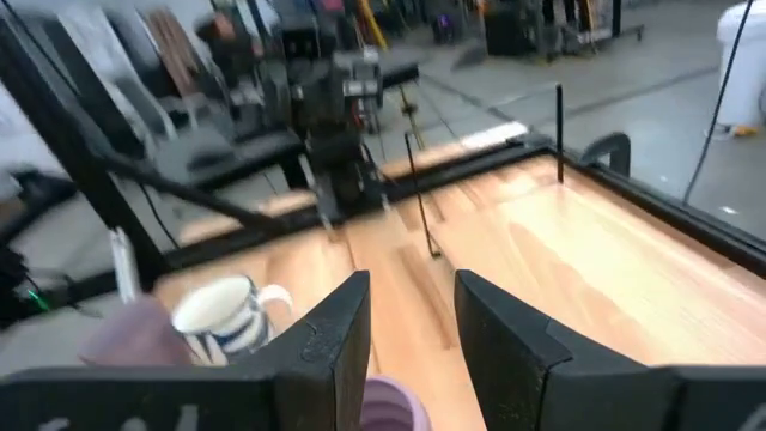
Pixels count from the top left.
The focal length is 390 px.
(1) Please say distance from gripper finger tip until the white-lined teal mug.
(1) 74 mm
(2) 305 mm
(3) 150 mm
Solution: (2)
